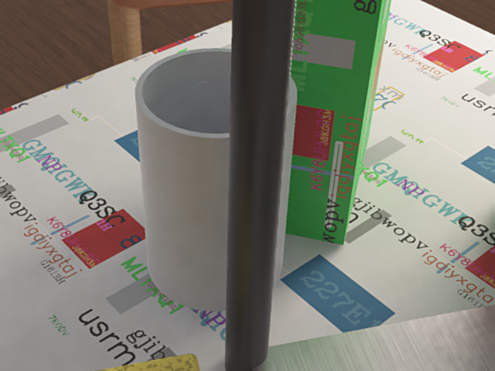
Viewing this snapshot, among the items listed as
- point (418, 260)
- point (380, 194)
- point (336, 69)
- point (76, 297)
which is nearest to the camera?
point (336, 69)

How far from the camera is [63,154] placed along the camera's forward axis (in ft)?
1.57

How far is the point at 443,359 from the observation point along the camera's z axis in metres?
0.35

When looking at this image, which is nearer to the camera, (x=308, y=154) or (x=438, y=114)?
(x=308, y=154)

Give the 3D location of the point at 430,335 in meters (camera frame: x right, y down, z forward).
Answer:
(0.086, 0.071, 0.365)

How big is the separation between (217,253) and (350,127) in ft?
0.29

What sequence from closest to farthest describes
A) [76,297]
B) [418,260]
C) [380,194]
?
1. [76,297]
2. [418,260]
3. [380,194]

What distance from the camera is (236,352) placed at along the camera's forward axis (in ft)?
1.12

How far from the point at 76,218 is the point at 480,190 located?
238mm

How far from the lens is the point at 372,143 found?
497mm

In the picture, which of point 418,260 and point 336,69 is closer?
point 336,69

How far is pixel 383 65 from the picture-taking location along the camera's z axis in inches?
22.45

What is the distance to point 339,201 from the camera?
40.5 cm

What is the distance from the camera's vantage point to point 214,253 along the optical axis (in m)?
0.36

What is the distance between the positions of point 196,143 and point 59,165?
0.581 ft

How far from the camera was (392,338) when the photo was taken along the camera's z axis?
1.190ft

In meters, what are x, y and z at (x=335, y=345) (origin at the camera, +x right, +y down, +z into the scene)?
(0.041, 0.074, 0.359)

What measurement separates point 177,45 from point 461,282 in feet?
0.94

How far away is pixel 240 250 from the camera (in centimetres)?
30.0

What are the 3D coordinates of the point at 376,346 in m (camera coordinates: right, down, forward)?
(0.060, 0.075, 0.359)

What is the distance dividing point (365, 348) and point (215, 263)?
8.0 centimetres

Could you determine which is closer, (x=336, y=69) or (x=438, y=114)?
(x=336, y=69)

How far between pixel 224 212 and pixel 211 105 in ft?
0.23
